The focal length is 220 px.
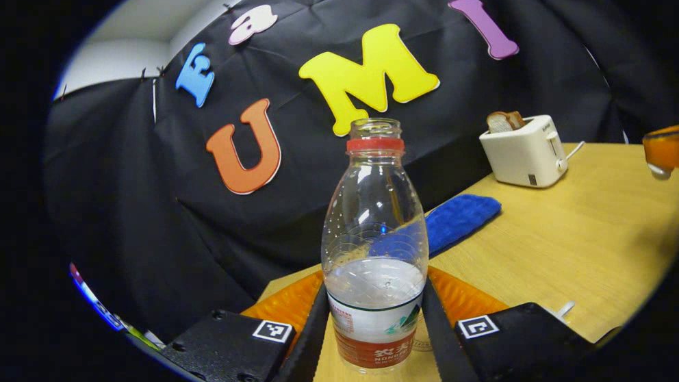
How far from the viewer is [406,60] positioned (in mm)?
476

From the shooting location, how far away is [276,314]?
0.294 feet

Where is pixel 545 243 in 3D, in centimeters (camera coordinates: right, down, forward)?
(31.3, 10.4, 21.4)

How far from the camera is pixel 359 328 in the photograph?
0.313 feet

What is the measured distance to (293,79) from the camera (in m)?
0.562

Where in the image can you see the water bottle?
[376, 250]

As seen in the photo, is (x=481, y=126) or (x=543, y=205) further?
(x=481, y=126)

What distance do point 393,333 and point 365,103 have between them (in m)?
0.560

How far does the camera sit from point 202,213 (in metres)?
0.662

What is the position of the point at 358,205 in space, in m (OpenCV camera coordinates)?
(0.009, 0.007, 0.099)

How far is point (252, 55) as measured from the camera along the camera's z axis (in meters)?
0.586

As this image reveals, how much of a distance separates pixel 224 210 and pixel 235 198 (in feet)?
0.220

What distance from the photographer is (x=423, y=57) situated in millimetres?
465

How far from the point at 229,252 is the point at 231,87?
25.84 inches

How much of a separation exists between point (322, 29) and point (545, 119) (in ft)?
2.253

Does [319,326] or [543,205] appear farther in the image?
[543,205]

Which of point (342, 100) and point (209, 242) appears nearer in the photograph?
point (342, 100)

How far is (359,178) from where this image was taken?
102mm
